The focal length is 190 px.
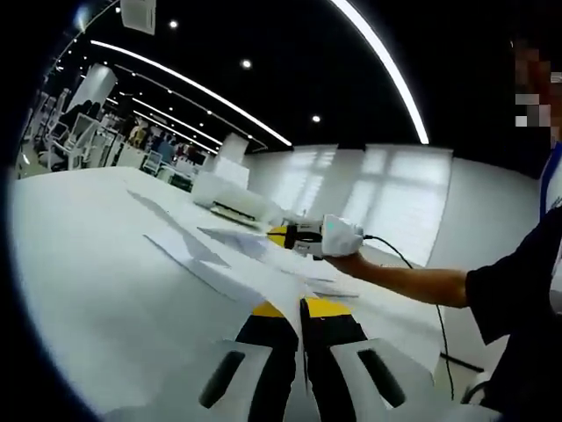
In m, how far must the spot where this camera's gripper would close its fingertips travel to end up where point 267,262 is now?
0.30

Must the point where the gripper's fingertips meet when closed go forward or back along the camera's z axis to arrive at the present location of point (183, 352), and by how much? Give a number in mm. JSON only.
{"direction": "back", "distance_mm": 41}

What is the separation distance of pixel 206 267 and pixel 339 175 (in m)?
3.52

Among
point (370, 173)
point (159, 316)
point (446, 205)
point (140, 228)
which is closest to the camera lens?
point (159, 316)

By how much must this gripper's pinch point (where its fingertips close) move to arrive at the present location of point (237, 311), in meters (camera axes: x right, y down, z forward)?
(-0.063, 0.059, 0.050)

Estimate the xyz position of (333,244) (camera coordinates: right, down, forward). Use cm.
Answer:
(6.5, 5.9, 32.2)

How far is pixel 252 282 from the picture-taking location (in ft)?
0.88

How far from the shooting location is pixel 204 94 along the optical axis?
3.76m

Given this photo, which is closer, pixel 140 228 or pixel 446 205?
pixel 140 228

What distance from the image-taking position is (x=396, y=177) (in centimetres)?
261.7

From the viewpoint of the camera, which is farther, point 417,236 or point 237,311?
point 417,236

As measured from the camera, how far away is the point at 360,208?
2.92m

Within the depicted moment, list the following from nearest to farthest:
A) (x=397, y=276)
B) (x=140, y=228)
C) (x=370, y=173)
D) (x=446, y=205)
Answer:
1. (x=140, y=228)
2. (x=397, y=276)
3. (x=446, y=205)
4. (x=370, y=173)

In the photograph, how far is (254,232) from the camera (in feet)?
2.35

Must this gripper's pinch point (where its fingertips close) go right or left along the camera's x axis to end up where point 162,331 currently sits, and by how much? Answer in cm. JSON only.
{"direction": "left", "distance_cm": 9.9}

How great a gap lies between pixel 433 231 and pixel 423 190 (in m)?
0.64

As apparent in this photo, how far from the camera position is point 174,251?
0.745 ft

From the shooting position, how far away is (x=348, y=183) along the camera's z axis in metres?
3.29

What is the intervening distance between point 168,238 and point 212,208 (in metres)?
0.47

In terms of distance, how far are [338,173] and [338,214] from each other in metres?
0.90

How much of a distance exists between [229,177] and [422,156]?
2.83m

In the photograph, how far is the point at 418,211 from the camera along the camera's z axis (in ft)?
7.17

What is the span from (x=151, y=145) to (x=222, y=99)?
334.4cm

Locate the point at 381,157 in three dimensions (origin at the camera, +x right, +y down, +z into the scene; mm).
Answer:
(1501, -950, 2952)

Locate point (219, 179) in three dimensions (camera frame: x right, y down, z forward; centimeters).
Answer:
(-32.0, -13.1, 71.7)

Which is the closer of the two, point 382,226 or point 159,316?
point 159,316

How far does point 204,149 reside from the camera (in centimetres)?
568.4
